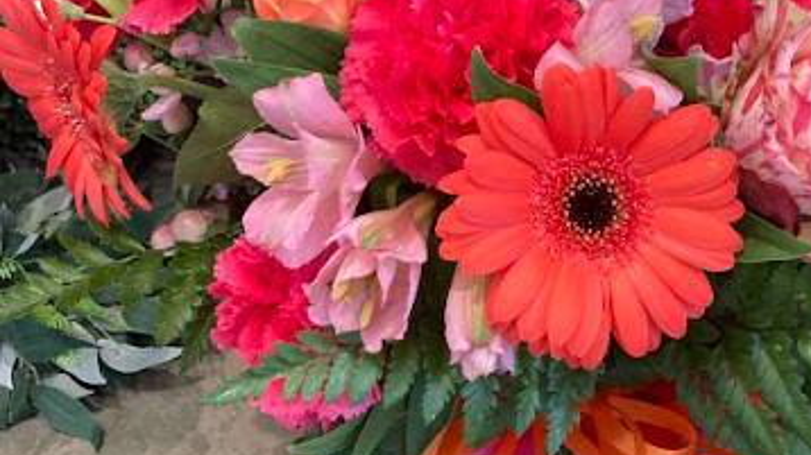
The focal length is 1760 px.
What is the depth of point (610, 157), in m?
0.546
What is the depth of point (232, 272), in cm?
58.9
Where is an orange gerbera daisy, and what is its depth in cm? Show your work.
Position in the image: (592, 216)
Opposite edges: (445, 213), (739, 216)
Size in pixels = sqrt((739 - 445)^2 + (216 - 213)^2) = 294 px
Physical size ≈ 9.0 cm
Distance from the camera = focal length * physical size / size in pixels = 1760 * 9.0 / 294 = 53.9 cm
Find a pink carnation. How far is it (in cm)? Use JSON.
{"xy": [440, 48], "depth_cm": 53.1}
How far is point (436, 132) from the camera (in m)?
0.536
